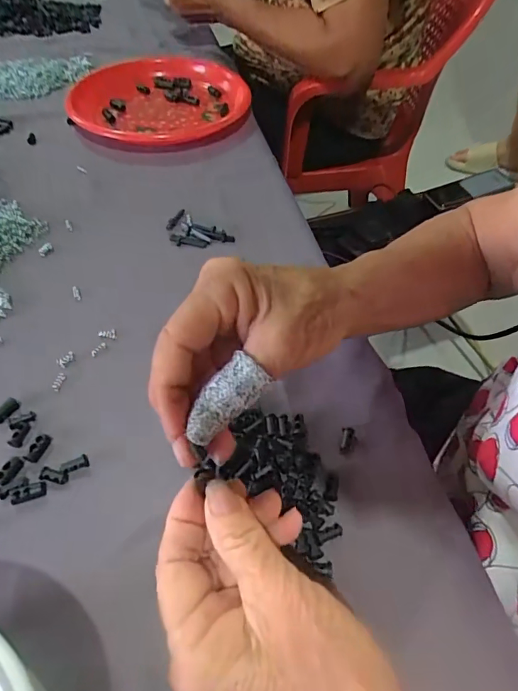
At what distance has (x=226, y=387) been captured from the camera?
203 millimetres

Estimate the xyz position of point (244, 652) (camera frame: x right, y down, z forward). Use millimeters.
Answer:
(-5, 113, 166)

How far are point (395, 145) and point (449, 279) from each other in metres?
0.67

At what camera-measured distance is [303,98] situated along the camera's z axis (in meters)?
0.67

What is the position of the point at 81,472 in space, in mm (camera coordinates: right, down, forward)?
(-114, 82, 291)

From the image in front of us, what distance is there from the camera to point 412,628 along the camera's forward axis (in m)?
0.24

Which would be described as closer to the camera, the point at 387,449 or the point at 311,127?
the point at 387,449

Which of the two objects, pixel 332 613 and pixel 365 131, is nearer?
pixel 332 613

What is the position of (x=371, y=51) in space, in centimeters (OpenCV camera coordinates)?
(17.1, -44.7, 68.7)

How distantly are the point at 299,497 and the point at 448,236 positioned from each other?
0.20 meters

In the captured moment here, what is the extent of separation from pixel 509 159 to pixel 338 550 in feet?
4.75

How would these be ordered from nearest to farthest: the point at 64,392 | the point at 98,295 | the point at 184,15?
the point at 64,392
the point at 98,295
the point at 184,15

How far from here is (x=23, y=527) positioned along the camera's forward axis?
26.8 cm

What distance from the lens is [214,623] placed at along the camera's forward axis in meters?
0.17

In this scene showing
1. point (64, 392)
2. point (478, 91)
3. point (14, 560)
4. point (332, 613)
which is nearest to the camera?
point (332, 613)

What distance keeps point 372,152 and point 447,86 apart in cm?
59.5

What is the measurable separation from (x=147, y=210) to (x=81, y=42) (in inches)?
17.59

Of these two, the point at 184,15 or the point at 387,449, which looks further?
the point at 184,15

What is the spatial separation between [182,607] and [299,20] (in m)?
0.69

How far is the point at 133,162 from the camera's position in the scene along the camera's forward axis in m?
0.52

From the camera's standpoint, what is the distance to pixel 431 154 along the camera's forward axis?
4.834ft

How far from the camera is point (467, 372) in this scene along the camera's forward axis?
83.0cm

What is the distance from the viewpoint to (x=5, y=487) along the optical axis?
0.912 ft
